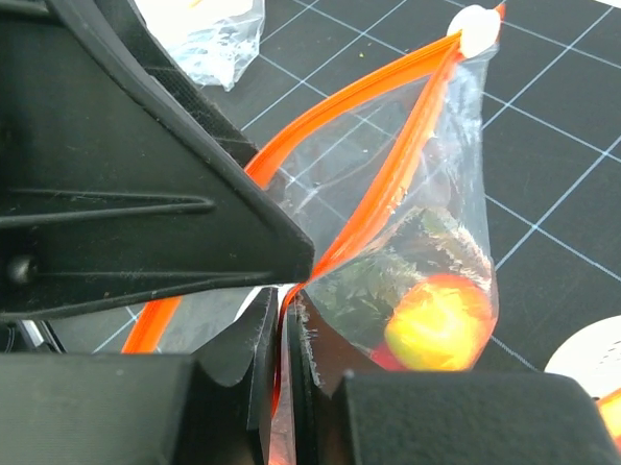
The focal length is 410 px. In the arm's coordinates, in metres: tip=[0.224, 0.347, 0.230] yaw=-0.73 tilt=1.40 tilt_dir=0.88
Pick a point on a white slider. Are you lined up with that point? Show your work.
White slider: pixel (478, 23)
Spot straight below the gripper: (280, 298)
Gap right in the image ≈ 0.081 m
Gap up in the image ≈ 0.085 m
Image right, in the arm's axes = (cos(yaw), sin(yaw)) = (cos(-0.73), sin(-0.73)) = (0.745, -0.667)
Image up, in the arm's axes = (-sin(yaw), cos(yaw)) = (0.667, 0.745)
Move = gap right × image right + gap up × image up = 0.081 × (0.745, -0.667) + 0.085 × (0.667, 0.745) = (0.117, 0.009) m
New position = tip + move = (0.224, 0.347) + (0.117, 0.009) = (0.341, 0.356) m
Distance to move = √(0.117² + 0.009²) = 0.117 m
Lined up (within 0.02 m)? 0.117 ≥ 0.02, so no
